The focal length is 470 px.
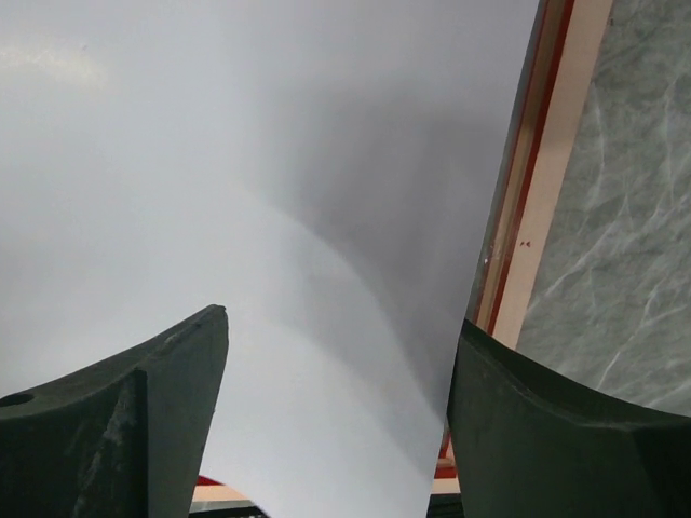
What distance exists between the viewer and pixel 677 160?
23.6cm

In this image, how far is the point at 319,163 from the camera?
213mm

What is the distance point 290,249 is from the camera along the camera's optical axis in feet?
0.77

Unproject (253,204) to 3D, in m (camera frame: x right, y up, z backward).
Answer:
(-0.044, 0.026, -0.222)

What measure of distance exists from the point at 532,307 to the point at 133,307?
0.737 feet

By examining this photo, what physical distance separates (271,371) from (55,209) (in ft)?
0.47

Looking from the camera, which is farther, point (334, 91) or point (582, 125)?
point (582, 125)

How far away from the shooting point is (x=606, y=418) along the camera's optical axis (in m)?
0.06

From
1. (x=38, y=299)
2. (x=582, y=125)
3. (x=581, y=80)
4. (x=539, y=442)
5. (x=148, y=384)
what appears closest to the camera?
(x=539, y=442)

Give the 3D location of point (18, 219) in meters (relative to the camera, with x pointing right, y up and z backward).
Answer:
(-0.158, 0.019, -0.225)

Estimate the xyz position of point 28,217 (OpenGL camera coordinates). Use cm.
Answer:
(-15.3, 2.0, -22.5)

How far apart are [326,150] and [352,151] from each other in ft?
0.04

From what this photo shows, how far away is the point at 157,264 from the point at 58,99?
86mm

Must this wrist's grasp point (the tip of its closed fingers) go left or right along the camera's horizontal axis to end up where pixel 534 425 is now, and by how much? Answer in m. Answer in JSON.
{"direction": "right", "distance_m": 0.033}

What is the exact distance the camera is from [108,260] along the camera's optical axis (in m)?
0.24

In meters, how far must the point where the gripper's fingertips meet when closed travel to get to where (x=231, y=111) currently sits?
0.11

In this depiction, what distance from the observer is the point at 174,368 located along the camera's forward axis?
103mm

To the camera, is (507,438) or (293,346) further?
(293,346)

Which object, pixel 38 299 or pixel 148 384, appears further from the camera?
pixel 38 299

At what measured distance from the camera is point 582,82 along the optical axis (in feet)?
0.64

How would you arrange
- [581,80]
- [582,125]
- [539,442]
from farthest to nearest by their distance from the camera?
[582,125] → [581,80] → [539,442]

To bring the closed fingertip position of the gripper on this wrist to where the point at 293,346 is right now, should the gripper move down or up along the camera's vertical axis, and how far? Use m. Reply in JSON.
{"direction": "down", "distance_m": 0.032}

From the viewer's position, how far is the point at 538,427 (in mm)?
68

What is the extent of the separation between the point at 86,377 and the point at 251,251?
0.492 ft

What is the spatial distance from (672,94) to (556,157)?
0.225 ft

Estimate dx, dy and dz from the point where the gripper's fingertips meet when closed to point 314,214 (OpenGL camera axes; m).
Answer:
(-0.010, 0.040, -0.078)

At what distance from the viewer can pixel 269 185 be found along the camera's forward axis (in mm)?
217
